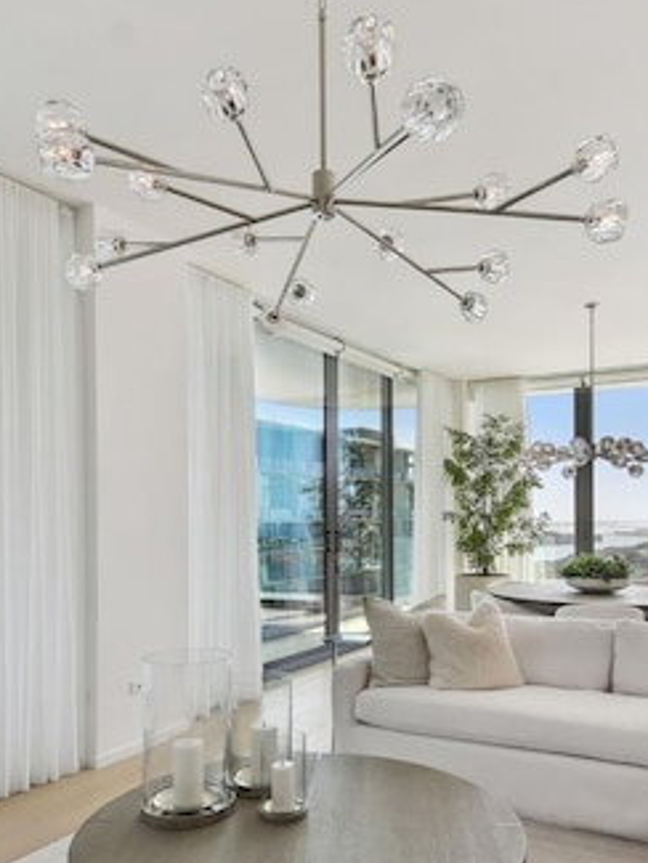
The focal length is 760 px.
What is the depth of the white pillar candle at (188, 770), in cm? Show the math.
Opposite edges: (186, 737), (190, 811)
Physical span: about 21.0 cm
Apparent span = sqrt((190 - 186)^2 + (811 - 737)^2) = 74 px
Distance from the camera = focal length * physical span / apparent span = 760 * 21.0 / 74 = 215.7 cm
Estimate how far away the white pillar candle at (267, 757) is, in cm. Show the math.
Opposite edges: (266, 725), (263, 789)
Physical span: about 19.2 cm
Apparent span = sqrt((266 - 263)^2 + (789 - 725)^2) = 64 px
Distance from the camera = focal length * physical span / apparent span = 760 * 19.2 / 64 = 228.0 cm
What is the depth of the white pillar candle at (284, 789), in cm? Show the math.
Opposite edges: (282, 759), (282, 814)
Physical span: about 15.3 cm
Apparent span = 814 - 759 = 55 px
Distance from the camera = focal length * physical span / apparent span = 760 * 15.3 / 55 = 211.4 cm
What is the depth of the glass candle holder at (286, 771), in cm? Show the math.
Opposite edges: (295, 731), (295, 822)
Physical span: about 25.7 cm
Apparent span = 822 - 731 = 91 px
Distance from the camera = focal length * physical span / apparent span = 760 * 25.7 / 91 = 214.6 cm
